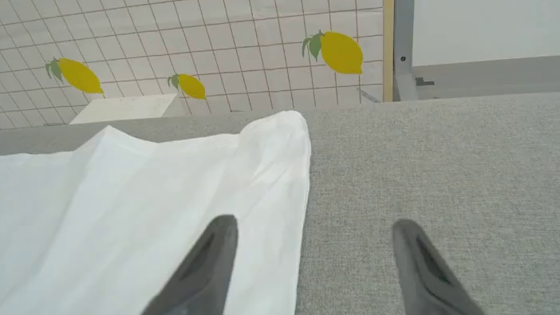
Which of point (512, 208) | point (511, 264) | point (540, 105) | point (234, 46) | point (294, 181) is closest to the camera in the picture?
point (511, 264)

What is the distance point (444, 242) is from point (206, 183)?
14.6cm

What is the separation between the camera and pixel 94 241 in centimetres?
22.4

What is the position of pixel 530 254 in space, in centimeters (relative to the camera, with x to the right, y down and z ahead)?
(11.5, 4.4, 17.0)

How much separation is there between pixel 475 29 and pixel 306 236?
0.859m

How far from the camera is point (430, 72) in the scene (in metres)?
0.962

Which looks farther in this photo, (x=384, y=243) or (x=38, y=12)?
(x=38, y=12)

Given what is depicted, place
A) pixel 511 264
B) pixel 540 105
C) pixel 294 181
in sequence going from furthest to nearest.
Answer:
pixel 540 105 > pixel 294 181 > pixel 511 264

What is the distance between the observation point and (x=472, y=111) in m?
0.290

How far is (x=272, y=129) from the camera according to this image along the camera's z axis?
275mm

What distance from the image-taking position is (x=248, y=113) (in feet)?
1.143

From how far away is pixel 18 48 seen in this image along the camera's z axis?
36.00 inches

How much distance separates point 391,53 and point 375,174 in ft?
1.977

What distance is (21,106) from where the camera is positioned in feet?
3.348

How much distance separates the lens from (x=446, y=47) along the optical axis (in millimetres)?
912

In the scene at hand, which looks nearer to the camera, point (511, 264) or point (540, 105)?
point (511, 264)

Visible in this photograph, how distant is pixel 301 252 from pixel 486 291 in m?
0.085

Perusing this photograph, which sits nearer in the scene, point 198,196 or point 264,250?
point 264,250

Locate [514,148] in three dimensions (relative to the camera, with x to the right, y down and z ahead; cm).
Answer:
(14.6, -0.5, 23.8)

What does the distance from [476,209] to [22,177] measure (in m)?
0.313

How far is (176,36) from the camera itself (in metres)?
0.835

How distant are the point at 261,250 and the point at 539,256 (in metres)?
0.130

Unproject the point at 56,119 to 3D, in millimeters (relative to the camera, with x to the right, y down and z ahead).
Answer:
(-568, -95, 1029)
